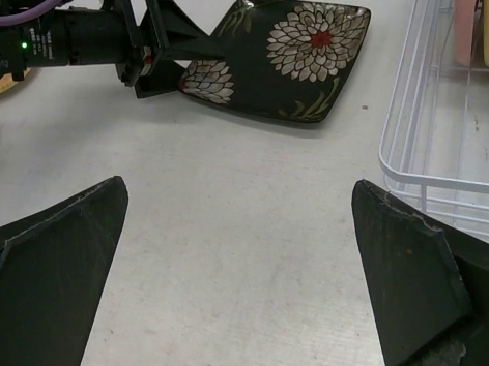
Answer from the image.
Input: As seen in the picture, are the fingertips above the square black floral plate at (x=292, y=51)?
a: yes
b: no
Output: b
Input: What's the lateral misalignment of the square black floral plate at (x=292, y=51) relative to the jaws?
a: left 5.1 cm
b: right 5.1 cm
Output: b
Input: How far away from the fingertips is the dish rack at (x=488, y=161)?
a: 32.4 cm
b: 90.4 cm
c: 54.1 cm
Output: a
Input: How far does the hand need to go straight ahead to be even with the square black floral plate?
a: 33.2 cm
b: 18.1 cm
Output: a
